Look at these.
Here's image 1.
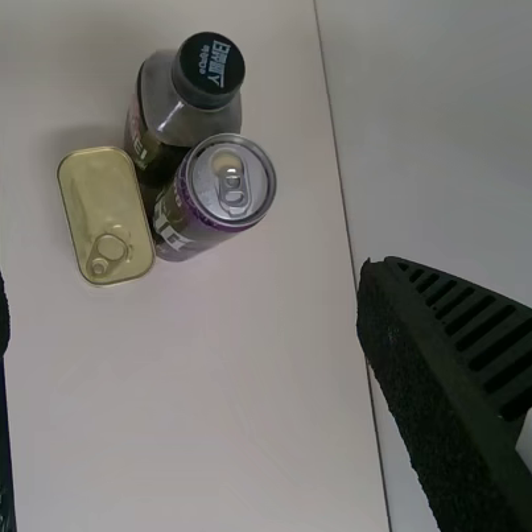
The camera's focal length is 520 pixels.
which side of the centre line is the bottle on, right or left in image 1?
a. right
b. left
b

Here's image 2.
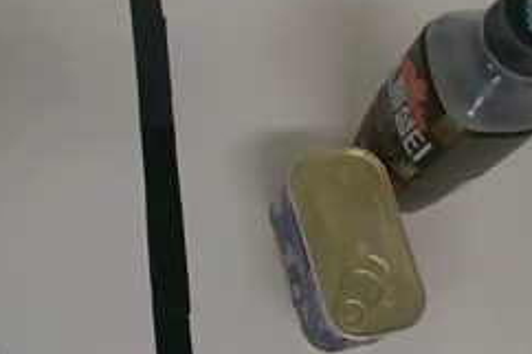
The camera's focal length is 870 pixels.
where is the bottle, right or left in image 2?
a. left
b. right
b

